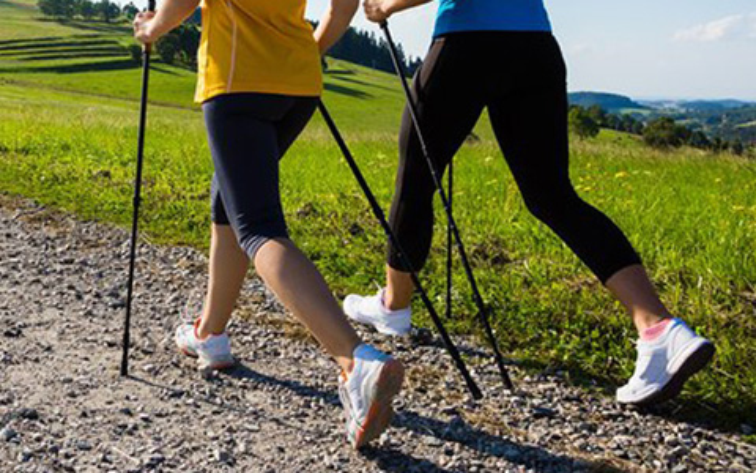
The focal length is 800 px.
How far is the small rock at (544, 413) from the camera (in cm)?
384.8
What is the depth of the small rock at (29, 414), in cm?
359.8
